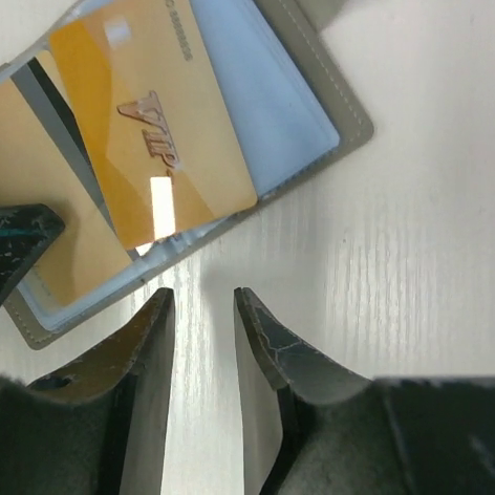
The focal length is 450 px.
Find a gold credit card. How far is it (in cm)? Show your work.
Pixel: (146, 102)
Endpoints: (83, 138), (219, 90)
Size in the image = √((219 − 83)² + (138 − 90)²) = 144 px
Real size ≈ 5.4 cm
Depth = focal length × real size / size in the image = 450 × 5.4 / 144 = 16.9 cm
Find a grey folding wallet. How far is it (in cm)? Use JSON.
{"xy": [44, 322], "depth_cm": 18.7}
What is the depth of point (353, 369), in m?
0.167
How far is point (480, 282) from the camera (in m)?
0.155
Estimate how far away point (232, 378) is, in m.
0.176
